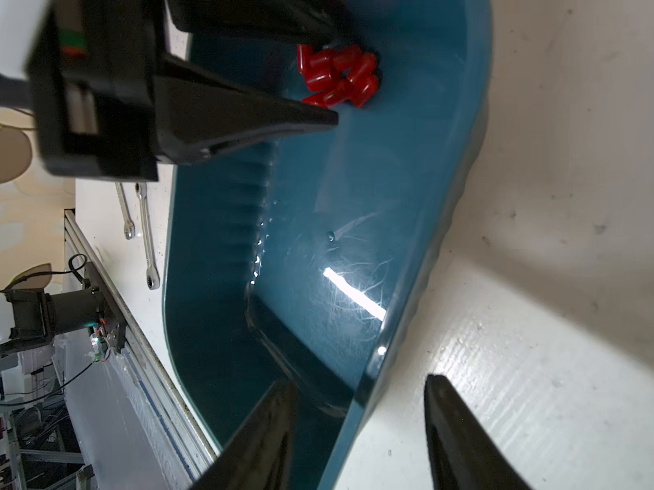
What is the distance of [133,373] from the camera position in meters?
0.444

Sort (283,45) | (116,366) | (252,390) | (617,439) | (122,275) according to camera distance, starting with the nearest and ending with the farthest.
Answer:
(617,439) < (283,45) < (252,390) < (122,275) < (116,366)

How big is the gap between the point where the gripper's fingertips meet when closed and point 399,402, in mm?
83

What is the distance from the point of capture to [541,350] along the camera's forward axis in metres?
0.113

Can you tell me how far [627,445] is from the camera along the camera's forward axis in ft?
0.322

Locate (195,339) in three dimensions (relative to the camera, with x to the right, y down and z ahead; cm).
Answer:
(-10.0, 6.8, 22.4)

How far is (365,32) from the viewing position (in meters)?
0.149

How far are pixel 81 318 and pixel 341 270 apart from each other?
20.84 inches

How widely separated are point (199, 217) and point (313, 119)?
111 mm

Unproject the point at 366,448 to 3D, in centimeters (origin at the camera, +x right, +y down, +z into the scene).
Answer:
(2.6, 12.4, 18.0)

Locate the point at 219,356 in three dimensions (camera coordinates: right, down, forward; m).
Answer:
(-0.084, 0.082, 0.227)

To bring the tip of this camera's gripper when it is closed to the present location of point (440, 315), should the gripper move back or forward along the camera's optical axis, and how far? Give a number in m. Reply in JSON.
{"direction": "forward", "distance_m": 0.045}

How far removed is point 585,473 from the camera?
0.353 feet

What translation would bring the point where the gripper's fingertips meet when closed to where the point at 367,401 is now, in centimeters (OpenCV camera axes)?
(0.8, 0.9, 1.4)

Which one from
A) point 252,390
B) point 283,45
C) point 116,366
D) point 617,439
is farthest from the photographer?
point 116,366

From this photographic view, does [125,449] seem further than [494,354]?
Yes

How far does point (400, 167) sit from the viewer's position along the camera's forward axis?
144 millimetres

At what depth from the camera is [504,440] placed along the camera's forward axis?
0.126 m

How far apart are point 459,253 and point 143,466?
565mm

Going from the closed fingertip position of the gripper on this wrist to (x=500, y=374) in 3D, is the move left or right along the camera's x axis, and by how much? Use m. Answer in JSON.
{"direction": "right", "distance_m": 0.073}

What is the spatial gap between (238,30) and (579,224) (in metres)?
0.175

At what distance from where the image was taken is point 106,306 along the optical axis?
484 mm

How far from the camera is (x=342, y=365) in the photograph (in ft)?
0.597

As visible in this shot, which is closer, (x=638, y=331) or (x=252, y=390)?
(x=638, y=331)

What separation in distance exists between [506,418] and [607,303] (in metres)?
0.066

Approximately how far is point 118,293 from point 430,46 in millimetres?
537

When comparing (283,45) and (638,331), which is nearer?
(638,331)
